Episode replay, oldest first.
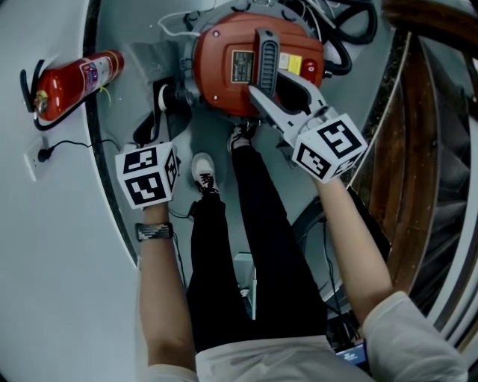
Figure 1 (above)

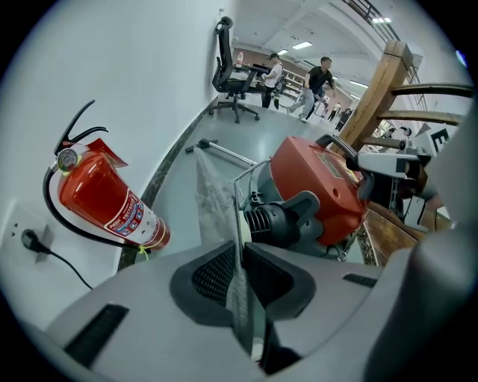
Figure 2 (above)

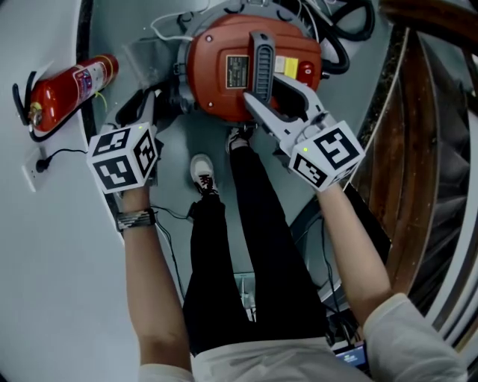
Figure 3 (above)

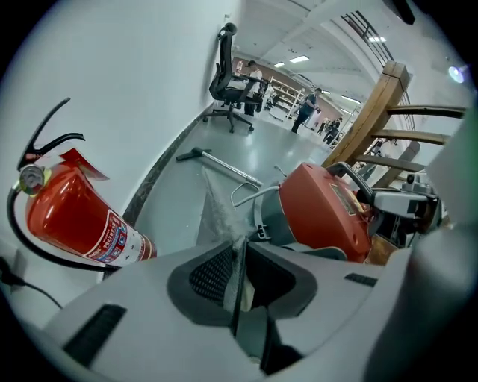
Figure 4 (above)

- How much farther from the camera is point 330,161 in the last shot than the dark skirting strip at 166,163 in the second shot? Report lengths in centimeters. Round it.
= 20
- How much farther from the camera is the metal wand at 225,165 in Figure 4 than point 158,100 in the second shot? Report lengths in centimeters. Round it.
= 32
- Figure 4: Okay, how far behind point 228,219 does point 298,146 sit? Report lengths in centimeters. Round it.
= 172
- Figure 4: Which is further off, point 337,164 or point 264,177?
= point 264,177
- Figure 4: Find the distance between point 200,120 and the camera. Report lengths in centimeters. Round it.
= 125
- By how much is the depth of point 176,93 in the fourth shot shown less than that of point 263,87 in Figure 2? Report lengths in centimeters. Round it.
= 52
